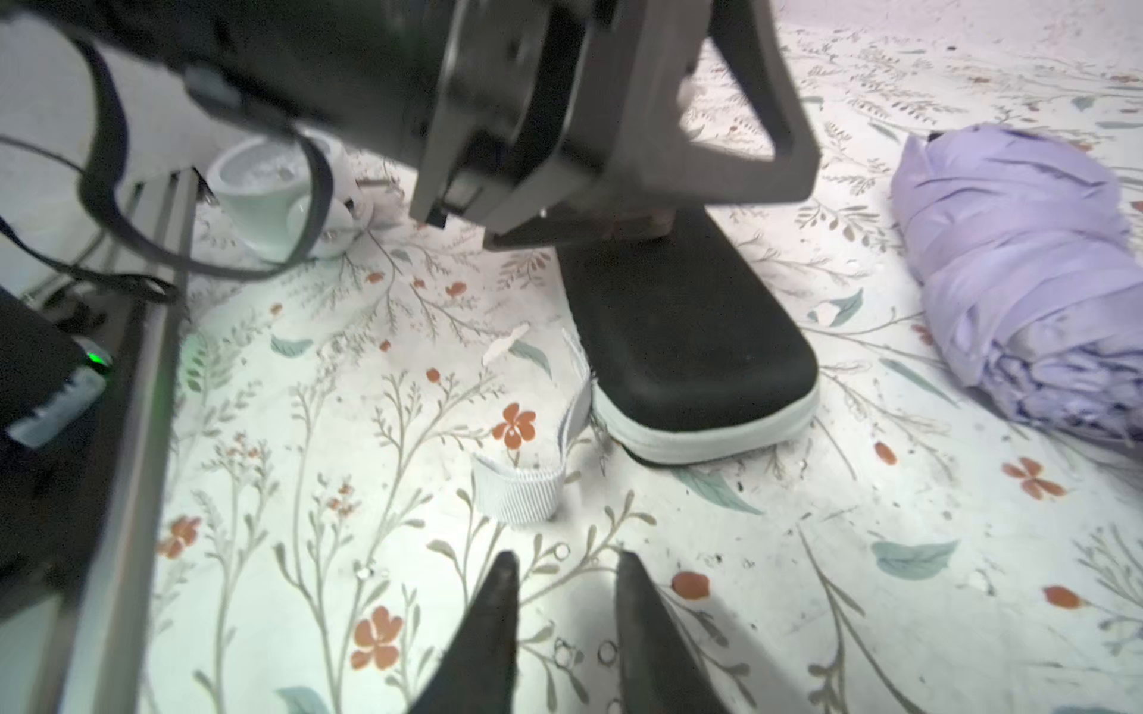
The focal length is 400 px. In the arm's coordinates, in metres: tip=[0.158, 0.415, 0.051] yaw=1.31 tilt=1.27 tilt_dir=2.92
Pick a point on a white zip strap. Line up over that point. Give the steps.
White zip strap: at (525, 489)
Spot straight below the gripper: (583, 621)
Gap right in the picture ≈ -0.016 m
Gap up in the picture ≈ 0.031 m
Picture right, in the arm's axes = (cos(yaw), sin(yaw)) = (cos(1.31), sin(1.31)) = (0.258, 0.966)
Picture up, in the arm's axes = (-sin(yaw), cos(yaw)) = (-0.966, 0.258)
Move = gap right * picture right + gap up * picture up = -0.016 * (0.258, 0.966) + 0.031 * (-0.966, 0.258) = (-0.034, -0.007) m
Goal = tip + move = (0.158, 0.415) + (-0.034, -0.007) = (0.124, 0.408) m
Distance to move = sqrt((-0.034)^2 + (-0.007)^2) = 0.035 m
Lined up already (within 0.02 m)? 0.035 >= 0.02, so no
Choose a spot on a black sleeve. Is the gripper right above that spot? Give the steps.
Black sleeve: at (687, 345)
Spot straight below the gripper: (583, 621)
Gap right in the picture ≈ 0.041 m
Gap up in the picture ≈ 0.067 m
Picture right, in the arm's axes = (cos(yaw), sin(yaw)) = (cos(1.31), sin(1.31)) = (0.258, 0.966)
Picture up, in the arm's axes = (-sin(yaw), cos(yaw)) = (-0.966, 0.258)
Move = gap right * picture right + gap up * picture up = 0.041 * (0.258, 0.966) + 0.067 * (-0.966, 0.258) = (-0.054, 0.057) m
Goal = tip + move = (0.158, 0.415) + (-0.054, 0.057) = (0.104, 0.472) m
Distance to move = sqrt((-0.054)^2 + 0.057^2) = 0.079 m
Lined up (within 0.02 m)? 0.079 >= 0.02, so no
